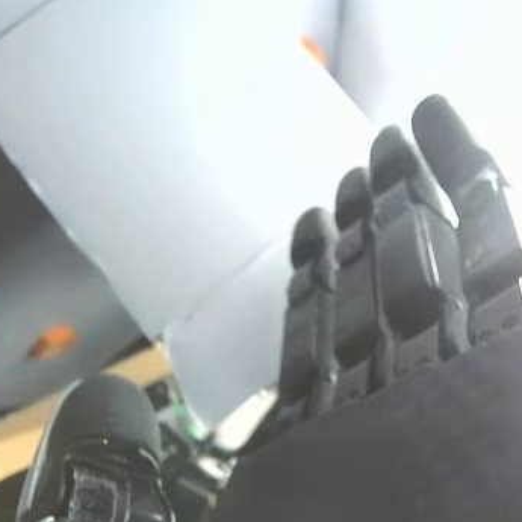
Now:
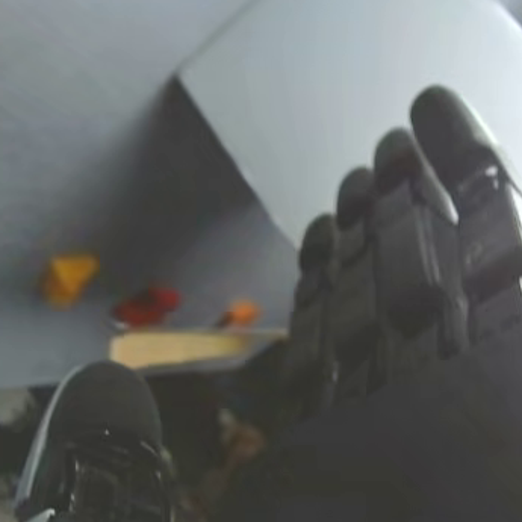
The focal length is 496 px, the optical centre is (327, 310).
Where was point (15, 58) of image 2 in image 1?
out of view
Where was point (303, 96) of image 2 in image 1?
[97, 107]
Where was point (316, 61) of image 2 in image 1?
[110, 74]
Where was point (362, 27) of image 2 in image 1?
[156, 45]
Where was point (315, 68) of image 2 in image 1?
[109, 81]
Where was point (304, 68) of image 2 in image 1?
[97, 80]
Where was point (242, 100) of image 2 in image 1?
[29, 109]
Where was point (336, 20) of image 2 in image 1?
[129, 35]
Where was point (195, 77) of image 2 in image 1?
out of view
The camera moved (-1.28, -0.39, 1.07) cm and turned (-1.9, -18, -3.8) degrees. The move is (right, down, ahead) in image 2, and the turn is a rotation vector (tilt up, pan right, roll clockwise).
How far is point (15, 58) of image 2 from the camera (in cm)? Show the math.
In image 1: out of view, so can't triangulate
Depth by eye ≈ 21.1 cm
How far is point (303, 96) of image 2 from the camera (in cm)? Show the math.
In image 1: (97, 107)
Lens distortion: small
With the camera's turn undone = (97, 107) rotated by (1.9, 18, 3.8) degrees = (278, 96)
Disparity in x = 278 - 303 = -25 px
Pixels from centre = 278 - 327 = -49 px
Depth = (focal length * move right - pixels from centre * move ahead) / disparity = (496 * (-1.28) - (-49) * 1.07) / (-25) = (-634.88 - (-52.43)) / (-25) = -582.45 / (-25) = 23.3 cm
